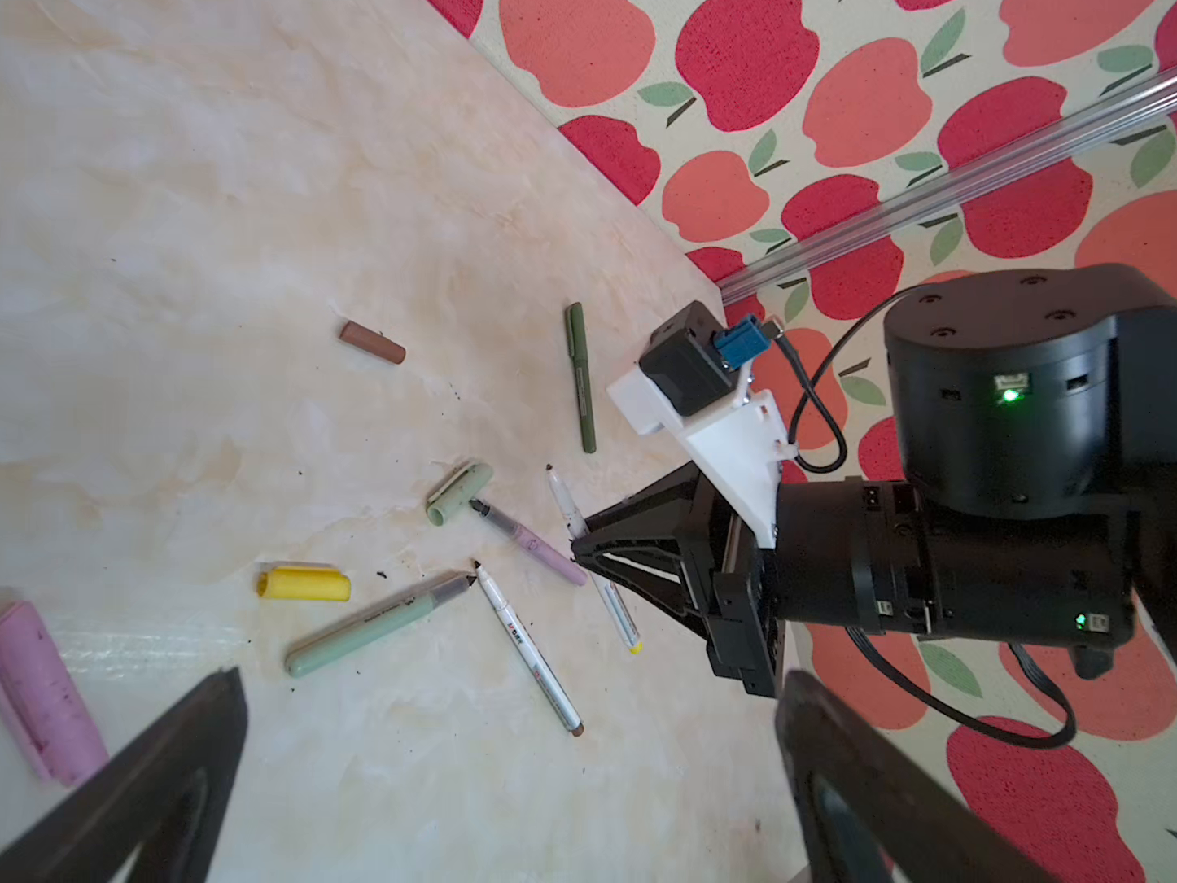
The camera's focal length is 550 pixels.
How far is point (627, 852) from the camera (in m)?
0.37
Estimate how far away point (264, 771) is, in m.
0.23
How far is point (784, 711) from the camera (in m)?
0.09
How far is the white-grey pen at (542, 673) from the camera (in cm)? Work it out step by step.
Real size ≈ 12.9 cm
Opposite edges: (476, 568), (581, 734)
Apparent size = √((581 − 476)² + (734 − 568)²) = 196 px
Depth = focal length × real size / apparent size = 550 × 12.9 / 196 = 36.2 cm
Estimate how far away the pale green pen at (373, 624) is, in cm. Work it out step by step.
Real size ≈ 11.4 cm
Opposite edges: (286, 667), (473, 575)
Apparent size = √((473 − 286)² + (667 − 575)²) = 208 px
Depth = focal length × real size / apparent size = 550 × 11.4 / 208 = 30.1 cm
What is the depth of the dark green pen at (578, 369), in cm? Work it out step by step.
Real size ≈ 13.3 cm
Opposite edges: (572, 304), (587, 453)
Apparent size = √((587 − 572)² + (453 − 304)²) = 150 px
Depth = focal length × real size / apparent size = 550 × 13.3 / 150 = 48.8 cm
